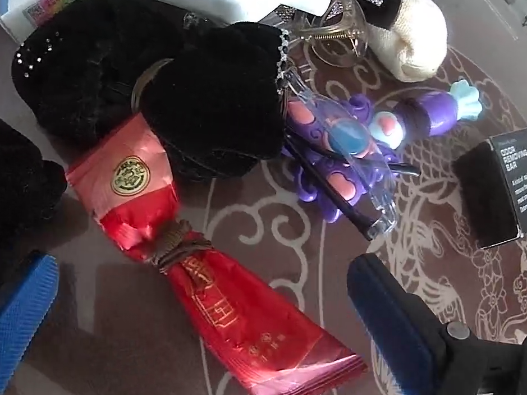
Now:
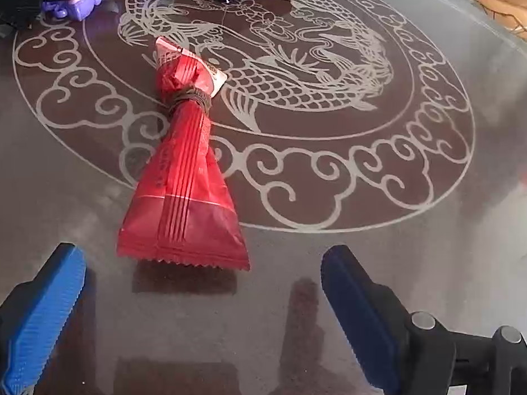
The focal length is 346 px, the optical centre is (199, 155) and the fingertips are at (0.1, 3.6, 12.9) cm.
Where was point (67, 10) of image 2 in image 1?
[316, 194]
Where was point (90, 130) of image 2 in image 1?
out of view
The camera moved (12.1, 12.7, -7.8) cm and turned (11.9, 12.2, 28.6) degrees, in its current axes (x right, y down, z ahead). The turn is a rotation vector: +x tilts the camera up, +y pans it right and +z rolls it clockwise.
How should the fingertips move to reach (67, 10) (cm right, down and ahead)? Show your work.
In image 1: (316, 194)
Lens distortion: too large to triangulate
Depth by eye ≈ 21.5 cm
Right of the camera ≈ -9.3 cm
Down from the camera ≈ -10.2 cm
Offset = (right, down, depth) − fingertips = (-9.3, -10.2, 21.5) − (0.1, 3.6, 12.9) = (-9.4, -13.8, 8.6) cm
Would closing now pinch that exact spot? no
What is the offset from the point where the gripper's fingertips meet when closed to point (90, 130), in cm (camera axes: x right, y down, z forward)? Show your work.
In image 1: out of view, so can't triangulate
Depth by eye ≈ 16.2 cm
Right of the camera ≈ -5.3 cm
Down from the camera ≈ -1.2 cm
Offset = (right, down, depth) − fingertips = (-5.3, -1.2, 16.2) − (0.1, 3.6, 12.9) = (-5.4, -4.8, 3.3) cm
Would closing now pinch that exact spot? no
